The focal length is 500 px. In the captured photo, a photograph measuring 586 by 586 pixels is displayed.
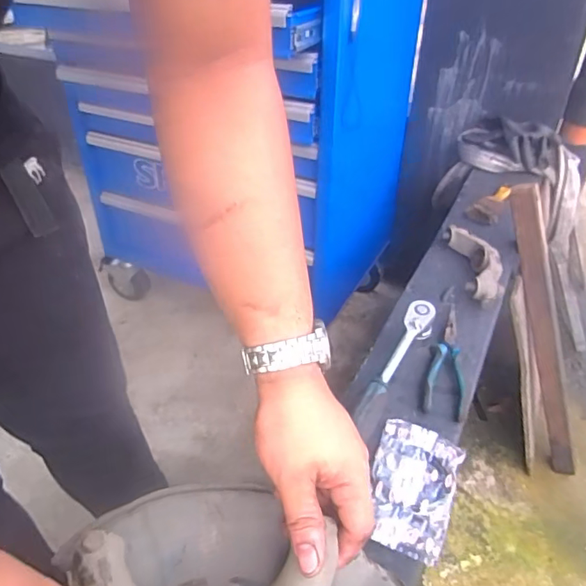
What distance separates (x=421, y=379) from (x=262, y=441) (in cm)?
33.6

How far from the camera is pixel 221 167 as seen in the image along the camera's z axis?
1.122 ft

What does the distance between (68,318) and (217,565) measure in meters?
0.317

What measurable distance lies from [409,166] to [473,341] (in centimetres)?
76.3

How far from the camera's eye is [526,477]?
1073 mm

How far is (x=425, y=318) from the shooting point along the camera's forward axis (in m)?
0.637

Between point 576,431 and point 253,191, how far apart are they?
112.4cm

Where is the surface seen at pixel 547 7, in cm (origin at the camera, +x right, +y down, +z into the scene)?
(53.0, -59.5, 103.8)

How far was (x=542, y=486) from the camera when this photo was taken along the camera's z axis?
3.605 feet

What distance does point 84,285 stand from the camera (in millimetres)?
547

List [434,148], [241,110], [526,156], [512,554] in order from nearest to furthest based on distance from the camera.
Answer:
[241,110], [512,554], [526,156], [434,148]

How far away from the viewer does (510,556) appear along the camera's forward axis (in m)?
0.955

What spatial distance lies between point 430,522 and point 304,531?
20.2 cm

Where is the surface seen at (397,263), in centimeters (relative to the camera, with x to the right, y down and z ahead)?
(30.2, -8.8, 146.0)

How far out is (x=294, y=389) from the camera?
0.342 m

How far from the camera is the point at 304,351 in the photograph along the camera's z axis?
0.351 metres

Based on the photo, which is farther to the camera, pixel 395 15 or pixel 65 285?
pixel 395 15

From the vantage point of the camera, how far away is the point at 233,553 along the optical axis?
381mm

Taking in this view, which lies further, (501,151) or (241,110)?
(501,151)

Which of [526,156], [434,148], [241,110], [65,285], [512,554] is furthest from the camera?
[434,148]

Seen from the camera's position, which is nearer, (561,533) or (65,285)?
(65,285)

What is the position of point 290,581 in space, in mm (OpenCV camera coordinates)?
(-2, 183, 327)

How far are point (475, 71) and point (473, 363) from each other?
31.50 inches
